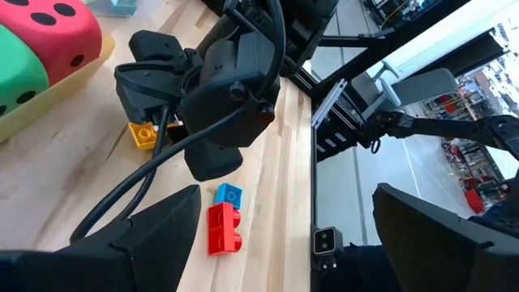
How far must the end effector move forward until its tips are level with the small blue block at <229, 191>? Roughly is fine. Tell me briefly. 246 mm more.
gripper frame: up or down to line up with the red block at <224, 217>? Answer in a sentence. Move the gripper down.
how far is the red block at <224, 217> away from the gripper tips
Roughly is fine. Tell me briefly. My estimate: 250 mm.
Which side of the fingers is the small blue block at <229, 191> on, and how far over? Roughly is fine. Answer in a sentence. I'd say 58 mm to the left.
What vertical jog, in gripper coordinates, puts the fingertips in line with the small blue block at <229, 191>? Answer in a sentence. It's 137 mm down.
